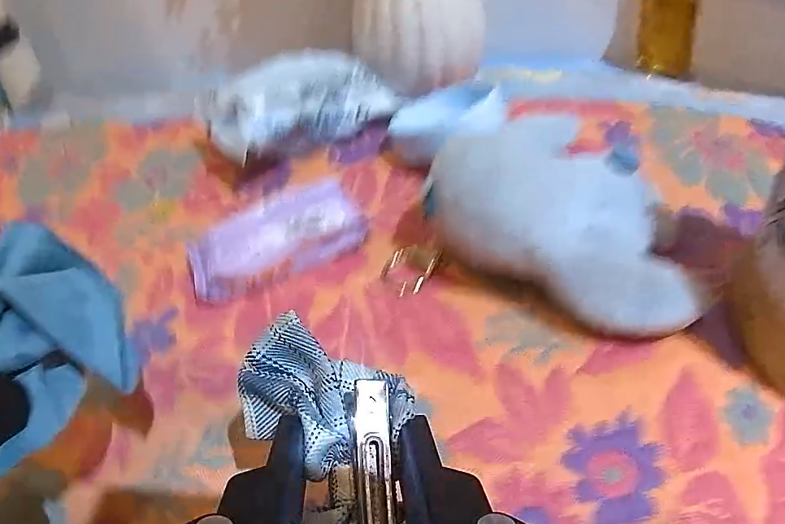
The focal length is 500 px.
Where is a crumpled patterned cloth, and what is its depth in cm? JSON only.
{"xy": [292, 101], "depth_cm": 27.5}
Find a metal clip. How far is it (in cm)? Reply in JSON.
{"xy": [373, 478], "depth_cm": 10.7}
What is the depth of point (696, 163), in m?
0.244
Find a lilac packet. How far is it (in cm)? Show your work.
Location: (276, 239)
Edges: (190, 271), (358, 206)
Span in pixels = √((358 − 190)² + (271 − 206)²) = 180 px
Physical span ≈ 8.5 cm
Depth = focal length × physical span / span in pixels = 500 × 8.5 / 180 = 23.6 cm
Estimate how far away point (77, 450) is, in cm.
18.9
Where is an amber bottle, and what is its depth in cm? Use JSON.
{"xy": [670, 11], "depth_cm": 29.3}
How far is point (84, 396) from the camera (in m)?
0.208
